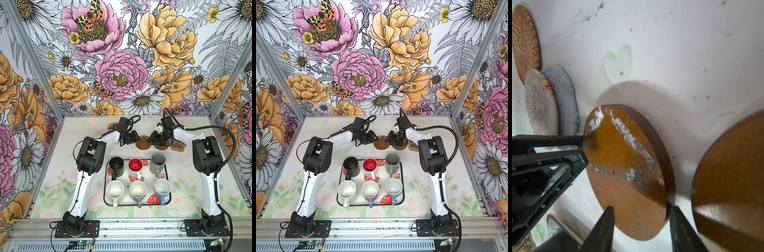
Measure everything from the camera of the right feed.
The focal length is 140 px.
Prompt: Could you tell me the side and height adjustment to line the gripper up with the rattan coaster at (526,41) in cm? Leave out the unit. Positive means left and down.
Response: 17, -11

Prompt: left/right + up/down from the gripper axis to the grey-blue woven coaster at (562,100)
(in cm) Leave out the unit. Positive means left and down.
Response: 9, -4

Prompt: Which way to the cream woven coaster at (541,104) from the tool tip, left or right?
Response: left

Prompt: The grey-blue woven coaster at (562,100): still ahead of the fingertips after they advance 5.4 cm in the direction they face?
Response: yes

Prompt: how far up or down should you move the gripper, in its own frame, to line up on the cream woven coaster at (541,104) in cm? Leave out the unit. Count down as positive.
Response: -3

